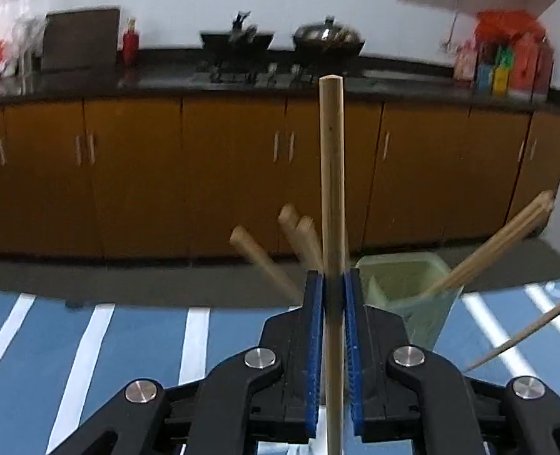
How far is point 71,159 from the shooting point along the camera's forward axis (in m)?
1.305

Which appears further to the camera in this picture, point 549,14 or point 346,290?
point 549,14

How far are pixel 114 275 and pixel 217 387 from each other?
1.624 metres

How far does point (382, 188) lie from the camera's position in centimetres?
156.7

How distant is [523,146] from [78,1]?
7.564ft

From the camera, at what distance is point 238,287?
1529 millimetres

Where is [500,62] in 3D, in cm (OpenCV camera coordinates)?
(120.5, -89.9, 174.5)

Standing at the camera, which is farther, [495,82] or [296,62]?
[495,82]

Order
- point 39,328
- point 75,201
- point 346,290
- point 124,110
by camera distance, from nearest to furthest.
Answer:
point 346,290
point 39,328
point 124,110
point 75,201

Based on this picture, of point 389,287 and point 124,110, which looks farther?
point 124,110

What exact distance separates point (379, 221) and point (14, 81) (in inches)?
71.09

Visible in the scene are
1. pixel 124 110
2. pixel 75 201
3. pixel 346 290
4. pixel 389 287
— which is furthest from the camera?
pixel 75 201

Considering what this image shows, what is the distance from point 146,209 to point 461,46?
5.950ft

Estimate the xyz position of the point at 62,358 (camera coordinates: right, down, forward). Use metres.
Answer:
(-0.263, 0.161, 0.391)

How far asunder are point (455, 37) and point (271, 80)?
1.204 meters

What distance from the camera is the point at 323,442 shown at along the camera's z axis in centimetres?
33.5

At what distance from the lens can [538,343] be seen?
1.414 feet

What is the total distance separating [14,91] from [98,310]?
127.4 cm

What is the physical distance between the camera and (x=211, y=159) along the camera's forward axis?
139.9cm

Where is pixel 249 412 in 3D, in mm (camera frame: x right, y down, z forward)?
(-7, 35, 67)

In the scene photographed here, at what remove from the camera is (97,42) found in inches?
60.92

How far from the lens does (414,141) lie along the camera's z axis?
4.848 ft

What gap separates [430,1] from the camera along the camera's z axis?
5.557ft
